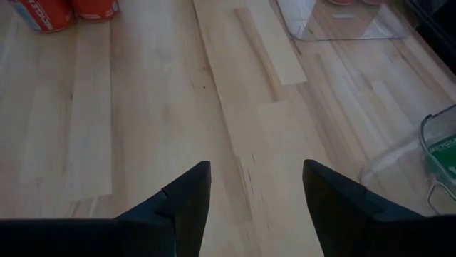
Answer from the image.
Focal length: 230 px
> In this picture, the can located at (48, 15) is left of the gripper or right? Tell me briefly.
The can located at (48, 15)? left.
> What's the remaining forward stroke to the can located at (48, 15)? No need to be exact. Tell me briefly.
Looks like 26 cm.
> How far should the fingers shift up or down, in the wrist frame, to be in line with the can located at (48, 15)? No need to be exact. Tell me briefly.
Offset is 9 cm up.
